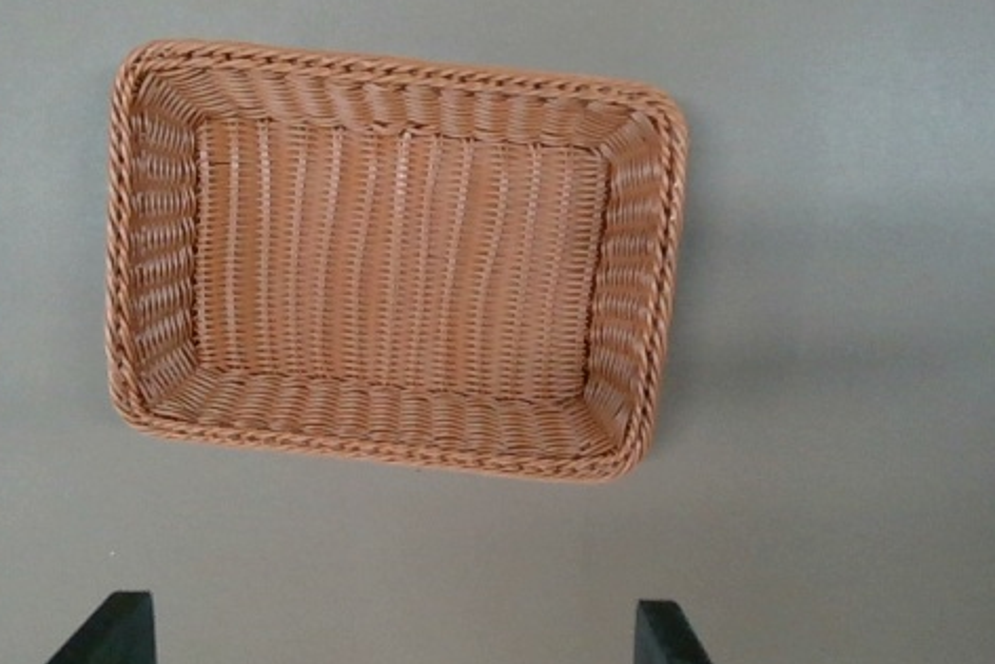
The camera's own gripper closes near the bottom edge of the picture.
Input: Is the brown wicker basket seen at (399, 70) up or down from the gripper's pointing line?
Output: Up.
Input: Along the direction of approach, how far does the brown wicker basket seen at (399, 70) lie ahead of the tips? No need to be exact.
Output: 33 centimetres.
